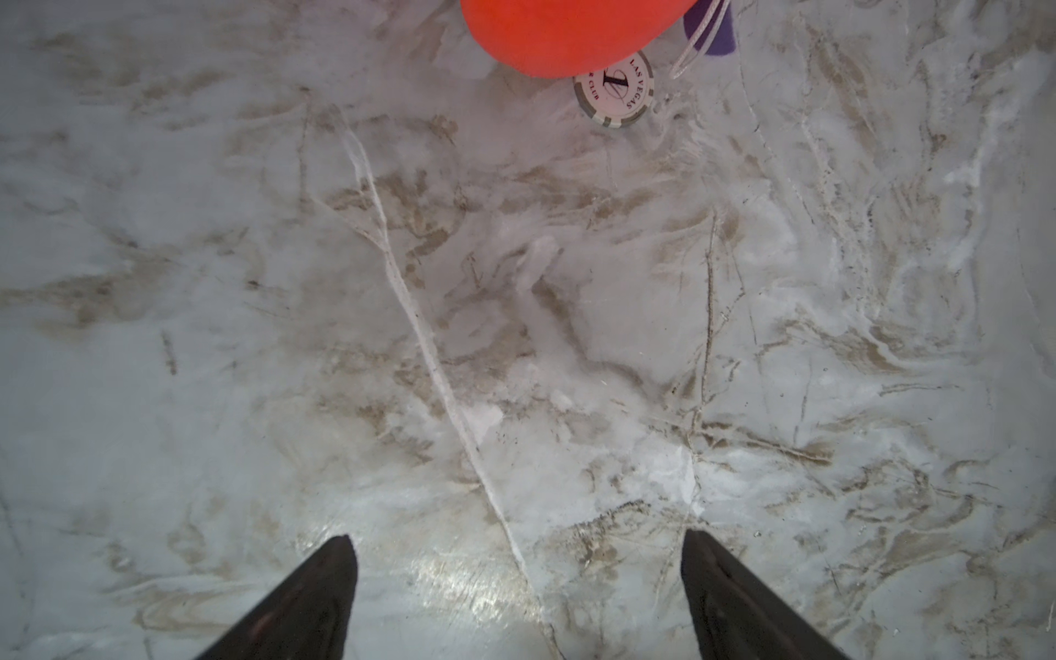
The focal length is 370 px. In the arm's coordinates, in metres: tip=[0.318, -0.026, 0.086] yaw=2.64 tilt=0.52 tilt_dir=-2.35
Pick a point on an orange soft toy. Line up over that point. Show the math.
Orange soft toy: pixel (565, 34)
Going straight down, the gripper lands at: (491, 469)
Offset right in the image ~ 0.025 m
Offset up in the image ~ 0.160 m
Image right, in the arm's axes = (cos(yaw), sin(yaw)) = (cos(2.64), sin(2.64)) = (-0.877, 0.481)
Image up, in the arm's axes = (-sin(yaw), cos(yaw)) = (-0.481, -0.877)
Move = offset right * image right + offset up * image up = 0.025 * (-0.877, 0.481) + 0.160 * (-0.481, -0.877) = (-0.099, -0.128) m
New position = tip + move = (0.318, -0.026) + (-0.099, -0.128) = (0.219, -0.154) m
Length of the move = sqrt((-0.099)**2 + (-0.128)**2) = 0.162 m
Lined up to begin with (within 0.02 m)? 0.162 >= 0.02, so no
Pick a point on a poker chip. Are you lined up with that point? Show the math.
Poker chip: pixel (614, 88)
Going straight down, the gripper lands at: (491, 469)
Offset right in the image ~ 0.060 m
Offset up in the image ~ 0.170 m
Image right, in the arm's axes = (cos(yaw), sin(yaw)) = (cos(2.64), sin(2.64)) = (-0.877, 0.481)
Image up, in the arm's axes = (-sin(yaw), cos(yaw)) = (-0.481, -0.877)
Move = offset right * image right + offset up * image up = 0.060 * (-0.877, 0.481) + 0.170 * (-0.481, -0.877) = (-0.134, -0.120) m
New position = tip + move = (0.318, -0.026) + (-0.134, -0.120) = (0.184, -0.146) m
Length of the move = sqrt((-0.134)**2 + (-0.120)**2) = 0.180 m
Lined up (within 0.02 m)? 0.180 >= 0.02, so no
